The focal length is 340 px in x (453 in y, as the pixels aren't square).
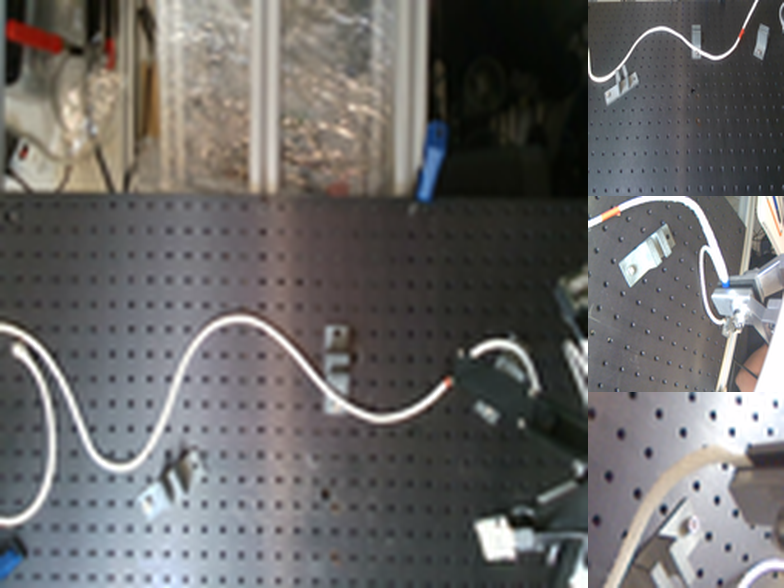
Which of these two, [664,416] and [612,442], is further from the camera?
[664,416]

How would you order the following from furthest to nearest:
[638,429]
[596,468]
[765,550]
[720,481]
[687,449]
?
[765,550] → [720,481] → [687,449] → [638,429] → [596,468]

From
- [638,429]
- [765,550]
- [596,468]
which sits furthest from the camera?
[765,550]

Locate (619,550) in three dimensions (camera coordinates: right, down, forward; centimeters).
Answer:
(-4.8, 3.3, 24.1)

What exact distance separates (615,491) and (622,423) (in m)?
0.037

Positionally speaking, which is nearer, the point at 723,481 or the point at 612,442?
the point at 612,442

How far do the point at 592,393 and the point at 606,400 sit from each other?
10 mm

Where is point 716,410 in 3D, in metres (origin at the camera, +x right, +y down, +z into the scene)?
(0.027, -0.053, 0.297)

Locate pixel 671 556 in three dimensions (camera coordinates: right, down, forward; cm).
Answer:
(-1.0, 3.5, 23.7)

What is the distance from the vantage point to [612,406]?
23.7 centimetres

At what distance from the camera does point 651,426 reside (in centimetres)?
25.7

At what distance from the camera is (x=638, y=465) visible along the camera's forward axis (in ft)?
0.822

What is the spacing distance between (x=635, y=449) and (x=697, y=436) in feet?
0.194

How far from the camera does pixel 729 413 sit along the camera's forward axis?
0.307 metres

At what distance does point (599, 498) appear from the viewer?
0.761ft

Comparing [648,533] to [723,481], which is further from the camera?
[723,481]

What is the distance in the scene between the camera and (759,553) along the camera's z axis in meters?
0.333

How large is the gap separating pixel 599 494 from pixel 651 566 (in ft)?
0.169

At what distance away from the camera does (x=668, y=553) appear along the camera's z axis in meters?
0.239

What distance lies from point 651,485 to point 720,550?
0.082m

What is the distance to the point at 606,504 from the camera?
0.235 m

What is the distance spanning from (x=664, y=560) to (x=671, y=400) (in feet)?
0.308

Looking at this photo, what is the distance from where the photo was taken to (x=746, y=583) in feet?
1.027
